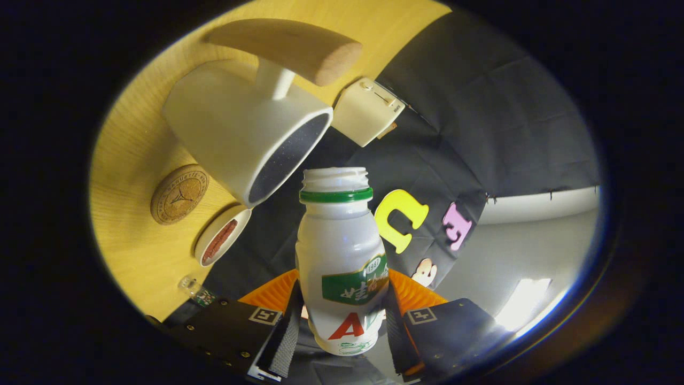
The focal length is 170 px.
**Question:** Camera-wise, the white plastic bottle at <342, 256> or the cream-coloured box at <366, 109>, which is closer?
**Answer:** The white plastic bottle

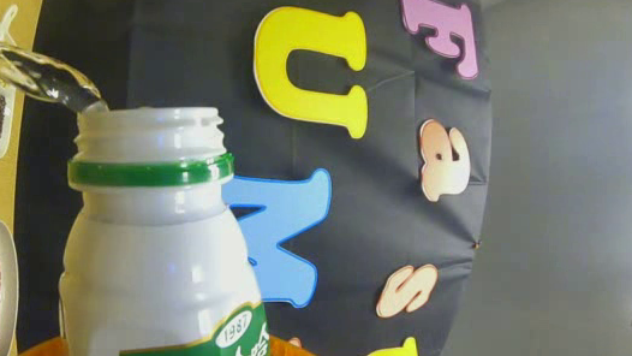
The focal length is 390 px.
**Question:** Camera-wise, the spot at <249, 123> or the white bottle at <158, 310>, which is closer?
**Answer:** The white bottle at <158, 310>

